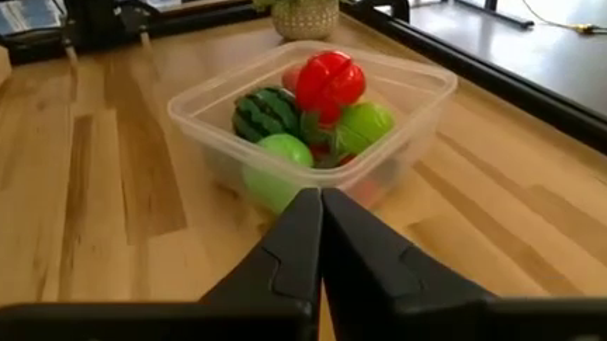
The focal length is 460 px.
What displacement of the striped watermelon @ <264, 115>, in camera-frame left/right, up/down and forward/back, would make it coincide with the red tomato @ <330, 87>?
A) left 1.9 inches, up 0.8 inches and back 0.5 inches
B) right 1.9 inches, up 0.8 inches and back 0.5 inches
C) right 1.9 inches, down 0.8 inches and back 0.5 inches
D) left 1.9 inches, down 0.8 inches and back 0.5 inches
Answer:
B)
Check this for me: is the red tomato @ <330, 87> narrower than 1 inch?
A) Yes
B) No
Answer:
B)
